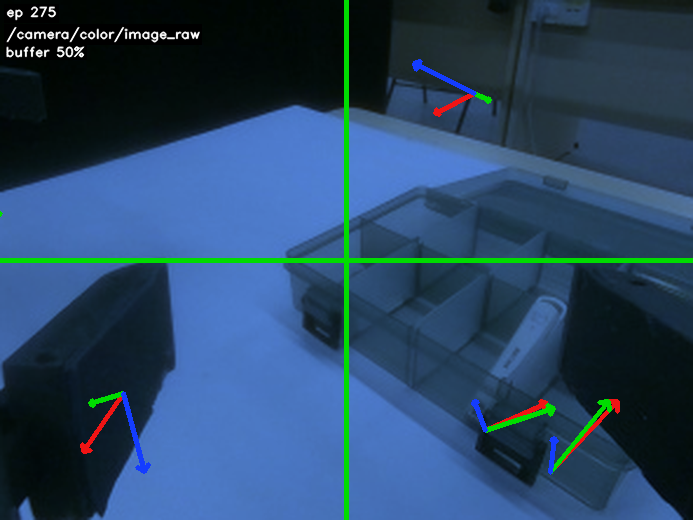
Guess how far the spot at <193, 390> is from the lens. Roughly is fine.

0.26 m

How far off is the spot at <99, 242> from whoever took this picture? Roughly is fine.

0.39 m

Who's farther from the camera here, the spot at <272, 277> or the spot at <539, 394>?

the spot at <272, 277>

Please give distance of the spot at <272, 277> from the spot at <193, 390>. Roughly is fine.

0.11 m

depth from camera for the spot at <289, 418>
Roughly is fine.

0.25 m

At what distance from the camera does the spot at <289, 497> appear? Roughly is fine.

0.21 m

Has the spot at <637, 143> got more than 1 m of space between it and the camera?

yes

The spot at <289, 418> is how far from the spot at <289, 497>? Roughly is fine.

0.04 m

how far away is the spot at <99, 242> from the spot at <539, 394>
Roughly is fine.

0.33 m

